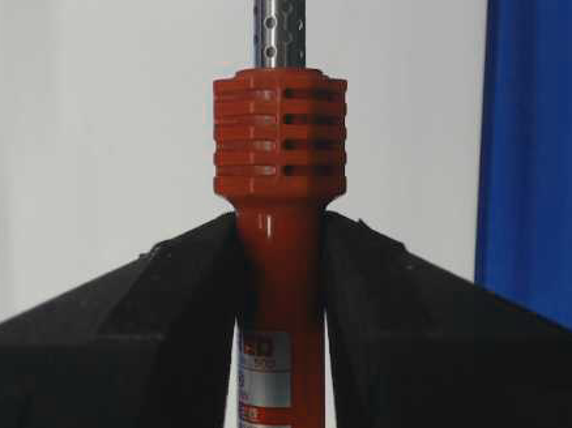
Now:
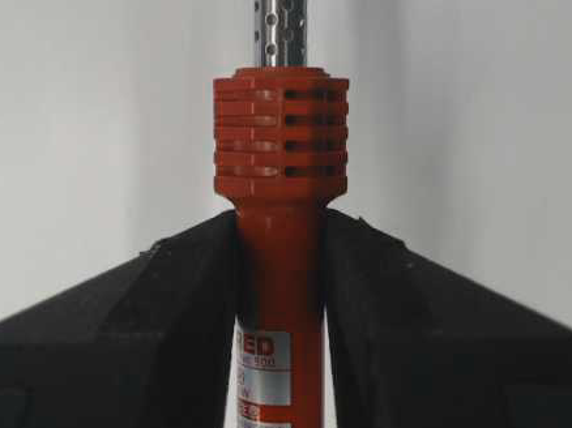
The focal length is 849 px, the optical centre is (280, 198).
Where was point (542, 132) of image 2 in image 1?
[386, 93]
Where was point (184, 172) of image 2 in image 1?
[148, 122]
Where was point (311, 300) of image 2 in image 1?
moved
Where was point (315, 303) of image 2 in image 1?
moved
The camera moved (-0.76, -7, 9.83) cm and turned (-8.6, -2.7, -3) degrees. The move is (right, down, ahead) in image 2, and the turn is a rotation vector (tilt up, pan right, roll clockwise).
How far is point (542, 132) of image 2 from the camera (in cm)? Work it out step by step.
In image 1: (386, 93)
Lens distortion: small
Without the rotation = (386, 93) rotated by (8.6, 2.7, 3) degrees = (440, -34)
Disparity in y = -34 − 132 = -166 px
Pixels from centre = -34 − 198 = -232 px
Depth = (focal length × move down − pixels from centre × move ahead) / disparity = (849 × (-7) − (-232) × 9.83) / (-166) = (-5943 − (-2280.56)) / (-166) = -3662.44 / (-166) = 22.1 cm
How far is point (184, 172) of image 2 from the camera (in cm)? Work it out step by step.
In image 1: (148, 122)
Lens distortion: small
Without the rotation = (148, 122) rotated by (8.6, 2.7, 3) degrees = (194, -14)
Disparity in y = -14 − 172 = -186 px
Pixels from centre = -14 − 198 = -212 px
Depth = (focal length × move down − pixels from centre × move ahead) / disparity = (849 × (-7) − (-212) × 9.83) / (-186) = (-5943 − (-2083.96)) / (-186) = -3859.04 / (-186) = 20.7 cm
